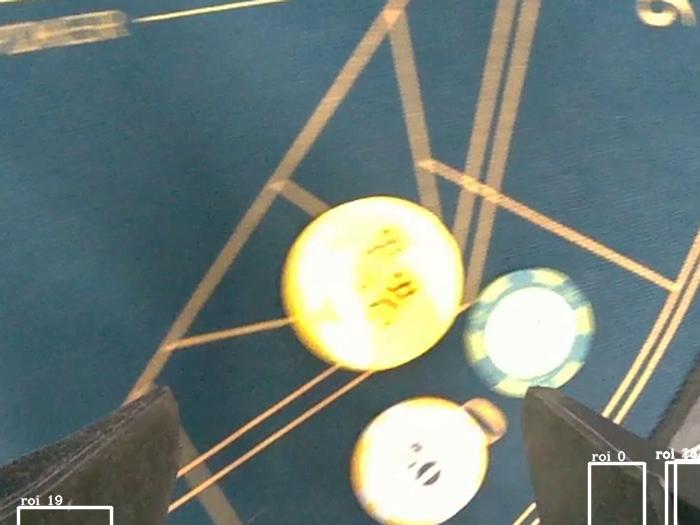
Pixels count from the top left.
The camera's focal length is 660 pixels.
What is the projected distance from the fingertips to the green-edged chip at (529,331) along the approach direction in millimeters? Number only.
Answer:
45
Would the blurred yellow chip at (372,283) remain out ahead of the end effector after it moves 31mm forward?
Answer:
Yes.
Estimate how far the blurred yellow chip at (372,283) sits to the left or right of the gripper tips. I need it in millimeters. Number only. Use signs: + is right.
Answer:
+6
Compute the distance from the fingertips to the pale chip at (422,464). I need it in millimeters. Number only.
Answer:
64
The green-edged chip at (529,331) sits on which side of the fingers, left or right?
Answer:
right
